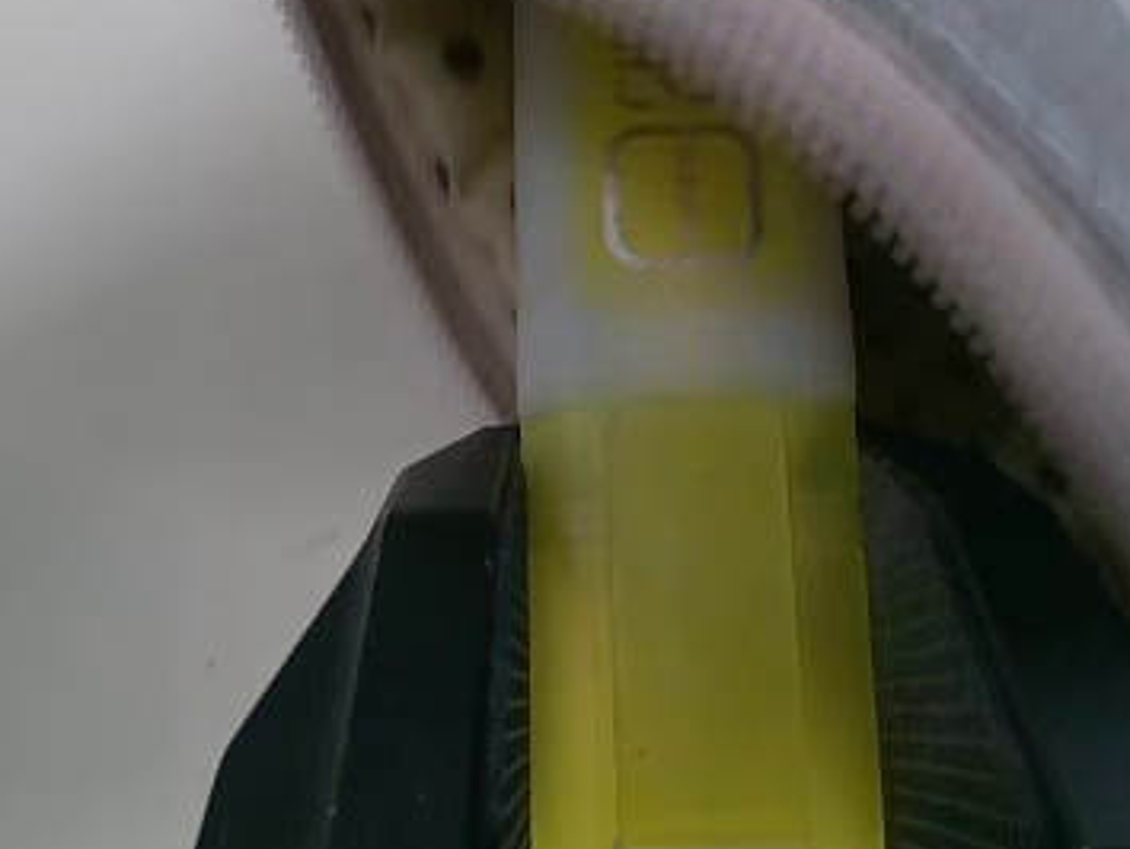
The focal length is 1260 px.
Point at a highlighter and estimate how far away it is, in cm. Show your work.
Position in the image: (694, 652)
Edges: (521, 460), (856, 452)
Size in pixels = √((856 - 521)² + (460 - 452)²) = 335 px
Physical size ≈ 2.3 cm
Distance = focal length × physical size / size in pixels = 1260 × 2.3 / 335 = 8.7 cm
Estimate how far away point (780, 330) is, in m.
0.089
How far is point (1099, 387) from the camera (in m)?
0.071
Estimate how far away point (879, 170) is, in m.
0.070
